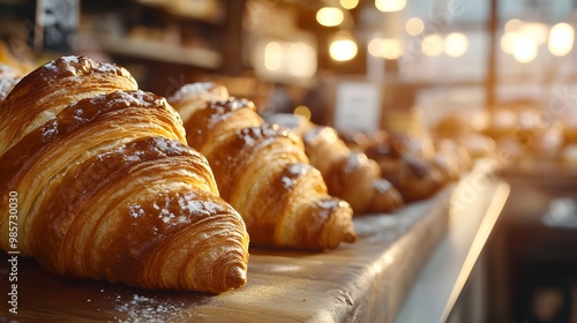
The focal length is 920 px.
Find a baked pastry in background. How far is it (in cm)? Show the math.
Location: (263, 171)
Endpoints: (182, 88), (335, 247)
Size in the image = sqrt((335 - 182)^2 + (247 - 88)^2) = 221 px
Physical size ≈ 13.0 cm
Distance = focal length * physical size / size in the image = 920 * 13.0 / 221 = 54.1 cm
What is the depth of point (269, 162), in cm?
53.9
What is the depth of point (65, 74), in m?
0.497
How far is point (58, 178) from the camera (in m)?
0.480
